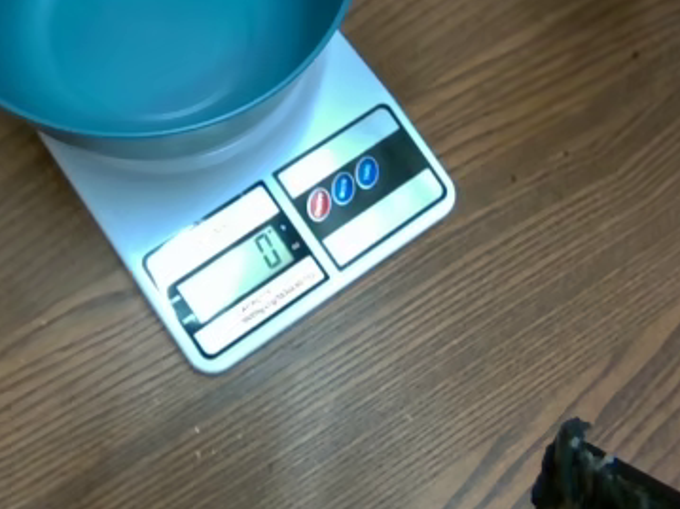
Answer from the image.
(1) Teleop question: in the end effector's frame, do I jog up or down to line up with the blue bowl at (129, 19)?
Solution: Up
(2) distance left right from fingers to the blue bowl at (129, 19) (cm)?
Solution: 5.9 cm to the left
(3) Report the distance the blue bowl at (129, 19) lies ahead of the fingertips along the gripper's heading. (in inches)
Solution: 9.2 in
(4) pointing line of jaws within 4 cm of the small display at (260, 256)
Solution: No
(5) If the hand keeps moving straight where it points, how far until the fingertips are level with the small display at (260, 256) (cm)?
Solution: 18.2 cm
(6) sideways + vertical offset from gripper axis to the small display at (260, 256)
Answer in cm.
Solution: 0.2 cm to the right; 5.5 cm down
